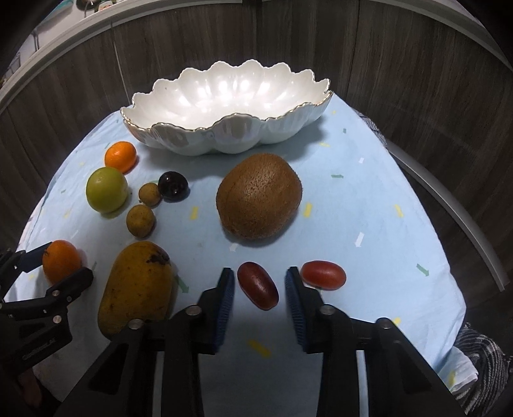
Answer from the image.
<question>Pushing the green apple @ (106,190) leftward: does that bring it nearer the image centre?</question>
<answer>no</answer>
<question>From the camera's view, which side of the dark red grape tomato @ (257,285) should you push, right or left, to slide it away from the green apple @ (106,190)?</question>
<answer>left</answer>
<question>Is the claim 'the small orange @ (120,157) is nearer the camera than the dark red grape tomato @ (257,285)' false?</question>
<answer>yes</answer>
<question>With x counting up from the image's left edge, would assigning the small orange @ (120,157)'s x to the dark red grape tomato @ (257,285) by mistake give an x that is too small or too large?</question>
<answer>too small</answer>
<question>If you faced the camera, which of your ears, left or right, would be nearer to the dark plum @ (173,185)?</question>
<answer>right</answer>
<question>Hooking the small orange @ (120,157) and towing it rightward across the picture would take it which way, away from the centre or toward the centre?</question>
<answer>toward the centre</answer>
